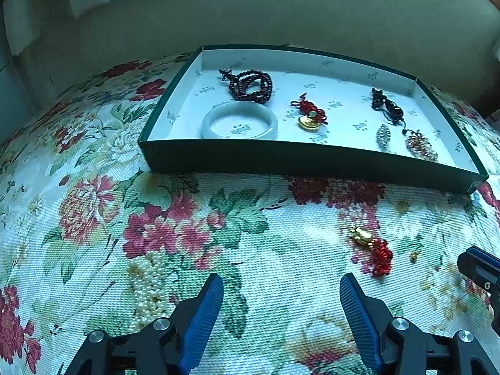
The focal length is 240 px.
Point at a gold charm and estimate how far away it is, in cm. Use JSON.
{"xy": [363, 237], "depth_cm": 15.6}
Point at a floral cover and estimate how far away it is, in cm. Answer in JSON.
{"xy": [87, 240], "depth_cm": 13.3}
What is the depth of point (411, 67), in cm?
45.2
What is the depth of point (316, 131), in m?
0.214
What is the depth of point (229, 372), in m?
0.109
